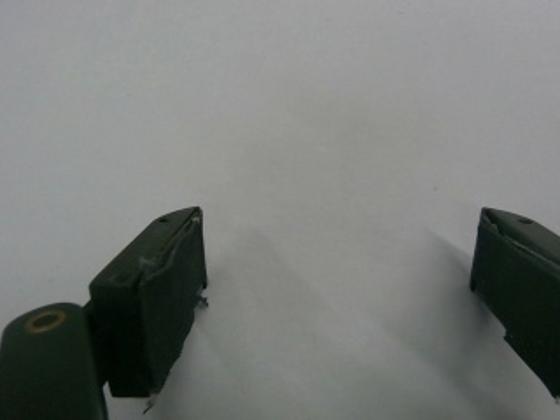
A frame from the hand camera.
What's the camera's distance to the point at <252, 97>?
14.2cm
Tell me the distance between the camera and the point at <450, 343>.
9.6cm
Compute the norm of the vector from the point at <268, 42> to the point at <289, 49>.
1.0cm
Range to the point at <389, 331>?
9.8cm
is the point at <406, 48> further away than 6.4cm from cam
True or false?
True
